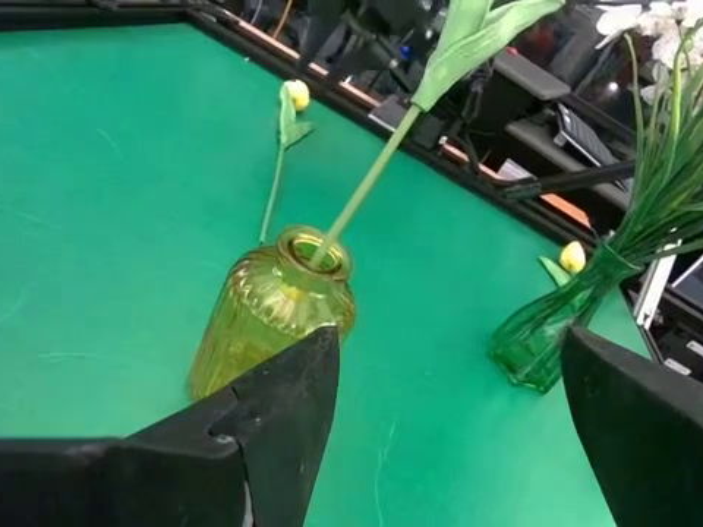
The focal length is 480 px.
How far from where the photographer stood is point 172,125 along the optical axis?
1.408 feet

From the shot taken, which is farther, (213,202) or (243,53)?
(243,53)

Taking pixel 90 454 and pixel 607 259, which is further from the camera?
pixel 607 259

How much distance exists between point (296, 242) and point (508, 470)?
0.696 feet

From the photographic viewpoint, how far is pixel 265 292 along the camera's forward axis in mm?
199

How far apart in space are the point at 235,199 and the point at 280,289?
0.686ft

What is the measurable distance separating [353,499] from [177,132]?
1.101 ft

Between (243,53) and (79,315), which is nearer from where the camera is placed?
(79,315)

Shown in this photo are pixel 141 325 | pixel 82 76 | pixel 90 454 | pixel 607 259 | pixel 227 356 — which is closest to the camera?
pixel 90 454

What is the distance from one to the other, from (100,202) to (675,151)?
359mm

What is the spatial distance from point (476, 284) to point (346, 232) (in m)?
0.147

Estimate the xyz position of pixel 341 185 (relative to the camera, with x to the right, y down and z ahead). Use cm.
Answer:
(-0.9, -8.1, 49.8)

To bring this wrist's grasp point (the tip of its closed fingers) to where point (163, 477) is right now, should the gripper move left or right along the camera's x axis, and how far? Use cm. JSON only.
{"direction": "left", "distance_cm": 3.8}

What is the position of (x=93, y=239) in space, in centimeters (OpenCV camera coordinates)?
(-15.0, -1.4, 29.0)

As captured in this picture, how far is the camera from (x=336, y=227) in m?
0.208

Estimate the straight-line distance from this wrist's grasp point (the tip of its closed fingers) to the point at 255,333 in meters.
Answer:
0.111

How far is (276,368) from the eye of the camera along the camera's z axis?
0.084 m

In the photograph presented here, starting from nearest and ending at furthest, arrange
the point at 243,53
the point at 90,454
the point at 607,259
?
the point at 90,454 < the point at 607,259 < the point at 243,53

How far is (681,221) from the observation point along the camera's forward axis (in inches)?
11.00

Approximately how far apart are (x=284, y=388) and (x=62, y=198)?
28.6cm

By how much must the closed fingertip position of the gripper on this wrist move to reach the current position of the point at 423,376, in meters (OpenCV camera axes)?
(0.031, 0.060, 0.221)

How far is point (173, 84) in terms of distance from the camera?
1.607 ft

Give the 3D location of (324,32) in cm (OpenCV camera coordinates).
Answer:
(-2.4, -21.2, 43.9)

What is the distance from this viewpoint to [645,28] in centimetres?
30.0

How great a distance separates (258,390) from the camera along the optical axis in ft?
0.248

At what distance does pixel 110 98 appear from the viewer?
41.4 cm

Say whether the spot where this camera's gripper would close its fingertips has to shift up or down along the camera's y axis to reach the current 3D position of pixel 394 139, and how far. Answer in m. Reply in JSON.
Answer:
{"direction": "up", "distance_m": 0.073}
